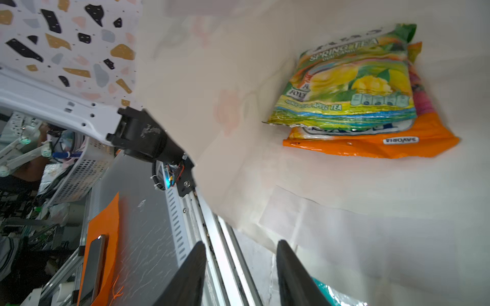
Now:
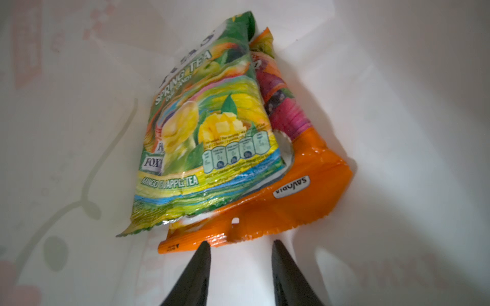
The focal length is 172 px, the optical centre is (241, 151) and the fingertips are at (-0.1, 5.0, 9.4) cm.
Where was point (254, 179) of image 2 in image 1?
[388, 118]
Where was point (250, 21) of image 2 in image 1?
[412, 31]
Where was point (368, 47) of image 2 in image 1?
out of view
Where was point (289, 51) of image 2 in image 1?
[426, 67]
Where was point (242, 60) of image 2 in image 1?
[403, 52]
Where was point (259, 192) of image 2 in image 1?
[374, 135]
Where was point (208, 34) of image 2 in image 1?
[375, 28]
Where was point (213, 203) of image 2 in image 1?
[340, 127]
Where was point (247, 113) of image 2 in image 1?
[397, 83]
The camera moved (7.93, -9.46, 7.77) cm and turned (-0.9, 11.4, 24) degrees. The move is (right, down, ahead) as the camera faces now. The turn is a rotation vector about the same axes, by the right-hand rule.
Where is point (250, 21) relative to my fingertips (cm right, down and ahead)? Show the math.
In image 1: (412, 31)
Lens distortion: small, but non-square pixels can throw off triangulation
Depth: about 15.7 cm
Right of the camera: about 0.9 cm
Down from the camera: about -11.2 cm
From the fingertips = (right, down, depth) - fingertips = (0.9, -11.2, 15.7) - (-0.1, 5.0, 9.4) = (1.0, -16.2, 6.3) cm
If I closed now, would that point be between the fingertips? no
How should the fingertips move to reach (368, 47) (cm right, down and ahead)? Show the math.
In image 1: out of view, so can't triangulate
Depth: about 13.7 cm
Right of the camera: about 10.2 cm
Down from the camera: about -7.8 cm
From the fingertips = (right, down, depth) - fingertips = (10.2, -7.8, 13.7) - (-0.1, 5.0, 9.4) = (10.3, -12.8, 4.3) cm
If I closed now, would that point be between the fingertips? no
